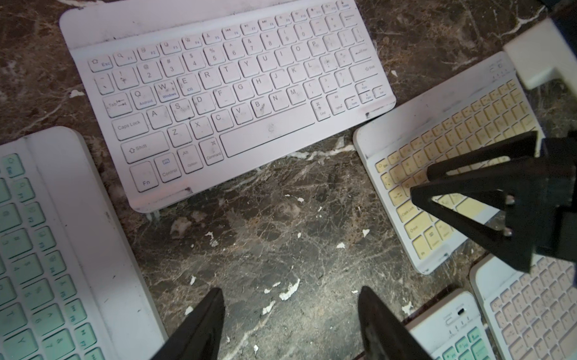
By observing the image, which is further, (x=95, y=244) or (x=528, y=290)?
(x=528, y=290)

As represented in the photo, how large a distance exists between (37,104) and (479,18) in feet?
1.53

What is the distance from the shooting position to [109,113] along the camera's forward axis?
0.521 ft

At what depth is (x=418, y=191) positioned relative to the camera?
0.18 metres

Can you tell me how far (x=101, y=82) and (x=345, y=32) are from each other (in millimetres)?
215

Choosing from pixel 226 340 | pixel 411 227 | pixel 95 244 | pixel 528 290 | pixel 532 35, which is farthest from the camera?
pixel 528 290

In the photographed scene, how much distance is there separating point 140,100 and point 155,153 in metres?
0.04

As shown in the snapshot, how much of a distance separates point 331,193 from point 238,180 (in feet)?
0.28

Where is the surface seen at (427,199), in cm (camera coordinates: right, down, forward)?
(11.3, 1.5, 17.5)

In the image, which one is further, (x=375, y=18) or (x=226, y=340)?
(x=375, y=18)

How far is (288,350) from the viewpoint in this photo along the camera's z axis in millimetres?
178

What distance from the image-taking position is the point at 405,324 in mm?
205

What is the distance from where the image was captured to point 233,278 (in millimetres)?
174

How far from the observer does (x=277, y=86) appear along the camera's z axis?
19.1 centimetres

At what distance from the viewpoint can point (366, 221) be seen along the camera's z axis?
206 mm

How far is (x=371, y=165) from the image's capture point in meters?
0.21

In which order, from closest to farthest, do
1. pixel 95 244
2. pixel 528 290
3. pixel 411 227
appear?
1. pixel 95 244
2. pixel 411 227
3. pixel 528 290

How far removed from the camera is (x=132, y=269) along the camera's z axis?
154 mm

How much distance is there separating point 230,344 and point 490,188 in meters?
0.21

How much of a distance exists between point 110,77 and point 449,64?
0.34 meters

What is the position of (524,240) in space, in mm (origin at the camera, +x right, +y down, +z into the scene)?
(146, 35, 133)

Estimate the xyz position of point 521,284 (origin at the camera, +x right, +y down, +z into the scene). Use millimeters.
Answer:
(258, 108, 239)

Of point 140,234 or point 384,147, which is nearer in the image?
point 140,234
